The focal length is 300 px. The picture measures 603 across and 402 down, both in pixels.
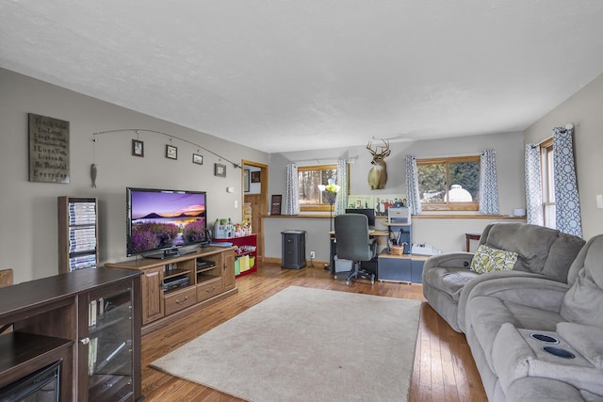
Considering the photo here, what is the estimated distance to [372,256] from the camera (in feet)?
14.9

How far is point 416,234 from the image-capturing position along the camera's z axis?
16.4 feet

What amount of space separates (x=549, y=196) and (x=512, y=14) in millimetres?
3199

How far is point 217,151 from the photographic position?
15.6ft

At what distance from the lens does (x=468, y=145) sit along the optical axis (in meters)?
4.81

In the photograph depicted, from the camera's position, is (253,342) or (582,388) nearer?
(582,388)

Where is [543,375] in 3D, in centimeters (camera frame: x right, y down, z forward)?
(99, 71, 121)

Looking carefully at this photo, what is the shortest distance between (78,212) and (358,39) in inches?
109

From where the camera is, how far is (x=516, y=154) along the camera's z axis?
4.55 metres

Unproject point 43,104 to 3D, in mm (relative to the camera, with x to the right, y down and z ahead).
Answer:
(-2281, -851, 2621)

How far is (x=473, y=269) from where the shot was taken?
315 centimetres

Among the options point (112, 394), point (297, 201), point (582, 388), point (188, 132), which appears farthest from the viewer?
point (297, 201)

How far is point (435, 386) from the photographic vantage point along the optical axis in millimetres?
1979

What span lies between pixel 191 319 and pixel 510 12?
12.0ft

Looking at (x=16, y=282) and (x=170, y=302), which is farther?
(x=170, y=302)

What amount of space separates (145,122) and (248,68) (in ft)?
6.24

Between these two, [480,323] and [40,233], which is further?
[40,233]

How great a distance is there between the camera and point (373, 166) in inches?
207

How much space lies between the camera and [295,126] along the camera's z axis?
4164 mm

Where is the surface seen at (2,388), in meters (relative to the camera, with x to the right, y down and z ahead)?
(-1.19, 0.74, 1.17)

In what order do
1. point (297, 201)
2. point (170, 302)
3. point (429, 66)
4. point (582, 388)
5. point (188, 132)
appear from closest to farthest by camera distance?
point (582, 388) < point (429, 66) < point (170, 302) < point (188, 132) < point (297, 201)

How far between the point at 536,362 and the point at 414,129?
3623mm

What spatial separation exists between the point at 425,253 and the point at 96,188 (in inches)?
177
